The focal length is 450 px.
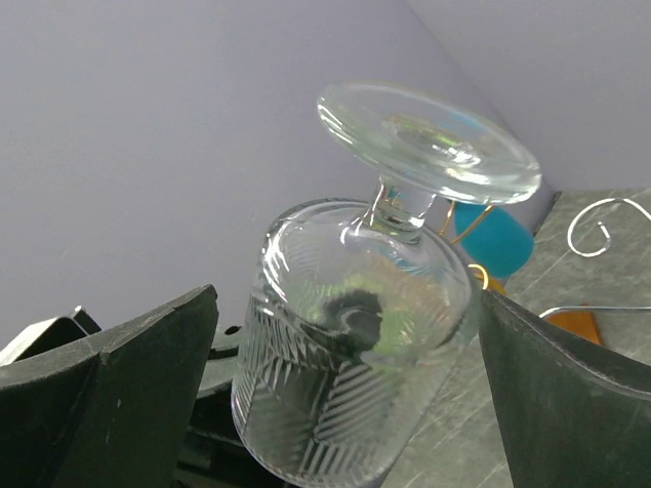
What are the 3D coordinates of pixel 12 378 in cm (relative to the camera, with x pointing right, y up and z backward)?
(-5.1, -2.2, -7.7)

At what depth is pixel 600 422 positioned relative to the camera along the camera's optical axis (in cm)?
6.9

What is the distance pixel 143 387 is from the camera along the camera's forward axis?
10.4 centimetres

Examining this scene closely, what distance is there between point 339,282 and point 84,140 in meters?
0.596

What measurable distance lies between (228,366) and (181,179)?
0.488 meters

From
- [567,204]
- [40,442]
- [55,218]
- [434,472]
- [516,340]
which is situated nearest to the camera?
[40,442]

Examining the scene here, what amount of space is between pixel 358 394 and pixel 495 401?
41mm

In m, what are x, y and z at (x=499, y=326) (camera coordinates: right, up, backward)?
(0.049, -0.023, -0.121)

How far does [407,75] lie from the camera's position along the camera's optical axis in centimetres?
76.5

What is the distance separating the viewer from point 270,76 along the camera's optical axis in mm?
678

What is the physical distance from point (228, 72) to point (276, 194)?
18.8cm

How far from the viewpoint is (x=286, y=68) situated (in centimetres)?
68.6

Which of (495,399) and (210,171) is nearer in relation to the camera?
(495,399)

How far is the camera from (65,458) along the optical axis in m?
0.078

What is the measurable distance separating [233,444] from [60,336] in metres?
0.099

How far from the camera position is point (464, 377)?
77.2 cm

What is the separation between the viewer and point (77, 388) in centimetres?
8.2

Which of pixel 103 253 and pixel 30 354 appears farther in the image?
pixel 103 253

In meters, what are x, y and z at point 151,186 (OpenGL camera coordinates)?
(-0.238, 0.079, -0.630)

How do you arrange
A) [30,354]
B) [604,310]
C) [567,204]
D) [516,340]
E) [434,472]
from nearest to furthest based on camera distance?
[516,340] < [30,354] < [604,310] < [434,472] < [567,204]

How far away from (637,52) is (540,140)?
0.268m

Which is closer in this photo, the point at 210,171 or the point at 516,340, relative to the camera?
the point at 516,340

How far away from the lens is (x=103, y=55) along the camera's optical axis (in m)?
0.599
